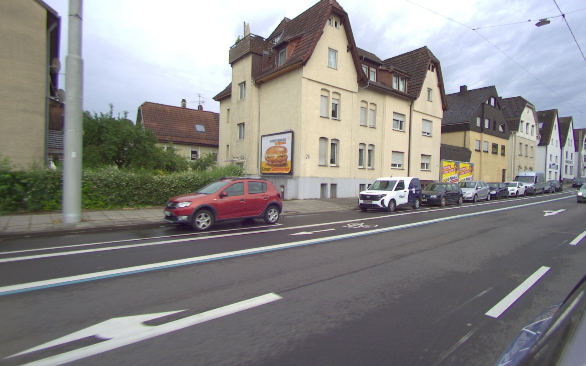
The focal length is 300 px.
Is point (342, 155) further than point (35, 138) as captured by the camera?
Yes

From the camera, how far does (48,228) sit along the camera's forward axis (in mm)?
8505

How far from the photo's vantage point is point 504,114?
3998 centimetres

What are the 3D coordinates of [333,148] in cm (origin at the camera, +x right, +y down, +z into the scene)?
(315, -210, 2162)

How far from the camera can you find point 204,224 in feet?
29.7

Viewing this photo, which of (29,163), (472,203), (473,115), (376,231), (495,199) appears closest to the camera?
(376,231)

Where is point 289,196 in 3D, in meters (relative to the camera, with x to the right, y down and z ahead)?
(0.02, 1.04, 18.88)

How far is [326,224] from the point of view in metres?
10.9

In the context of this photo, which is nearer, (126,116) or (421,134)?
(126,116)

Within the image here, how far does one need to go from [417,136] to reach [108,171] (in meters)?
24.3

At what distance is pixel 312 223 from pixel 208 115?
31.7m

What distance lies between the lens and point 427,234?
8668mm

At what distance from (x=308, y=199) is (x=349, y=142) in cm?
546

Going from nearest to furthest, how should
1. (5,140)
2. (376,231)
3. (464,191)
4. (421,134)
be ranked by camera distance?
(376,231), (5,140), (464,191), (421,134)

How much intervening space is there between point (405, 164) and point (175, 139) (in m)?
24.2

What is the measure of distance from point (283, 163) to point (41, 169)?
1260cm

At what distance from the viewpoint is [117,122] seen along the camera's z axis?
15438 mm

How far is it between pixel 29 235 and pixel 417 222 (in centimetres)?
1201

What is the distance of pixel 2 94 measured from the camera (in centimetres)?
1245

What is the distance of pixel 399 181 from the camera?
617 inches

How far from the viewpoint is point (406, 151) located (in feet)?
87.0

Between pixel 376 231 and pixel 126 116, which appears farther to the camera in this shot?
pixel 126 116

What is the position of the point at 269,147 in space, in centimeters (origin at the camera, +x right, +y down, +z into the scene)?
(-136, -221, 2157)
